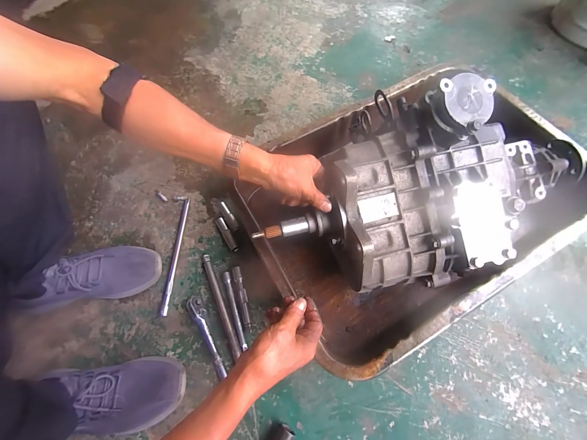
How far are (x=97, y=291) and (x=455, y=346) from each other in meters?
0.656

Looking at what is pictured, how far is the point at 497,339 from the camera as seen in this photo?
1.510 ft

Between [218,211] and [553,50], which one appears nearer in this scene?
[218,211]

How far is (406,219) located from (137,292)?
1.680ft

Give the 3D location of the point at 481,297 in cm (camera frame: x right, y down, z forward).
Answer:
(28.3, 11.7, 39.2)

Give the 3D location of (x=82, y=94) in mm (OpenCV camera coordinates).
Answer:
(-221, -132, 272)

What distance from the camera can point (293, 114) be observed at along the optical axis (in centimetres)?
69.5

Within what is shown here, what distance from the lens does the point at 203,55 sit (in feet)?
2.630

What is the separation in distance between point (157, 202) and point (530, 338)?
2.589ft

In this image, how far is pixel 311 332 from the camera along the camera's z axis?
0.334 metres

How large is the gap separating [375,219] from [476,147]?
0.663 feet

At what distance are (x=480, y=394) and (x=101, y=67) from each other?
695mm

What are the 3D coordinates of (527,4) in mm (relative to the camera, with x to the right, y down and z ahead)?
(747, -688, 829)

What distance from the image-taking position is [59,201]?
0.357 meters

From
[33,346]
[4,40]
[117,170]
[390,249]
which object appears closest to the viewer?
[4,40]

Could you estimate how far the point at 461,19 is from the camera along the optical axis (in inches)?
32.51

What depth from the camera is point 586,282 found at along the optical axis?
501 mm

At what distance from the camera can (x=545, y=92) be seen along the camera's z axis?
692 millimetres

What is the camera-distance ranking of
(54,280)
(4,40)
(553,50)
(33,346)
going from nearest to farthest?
1. (4,40)
2. (54,280)
3. (33,346)
4. (553,50)

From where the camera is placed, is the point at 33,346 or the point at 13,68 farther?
the point at 33,346

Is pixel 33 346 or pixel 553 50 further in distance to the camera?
pixel 553 50

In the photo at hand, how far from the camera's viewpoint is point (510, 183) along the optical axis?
0.417 meters

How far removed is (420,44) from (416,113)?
1.903 feet
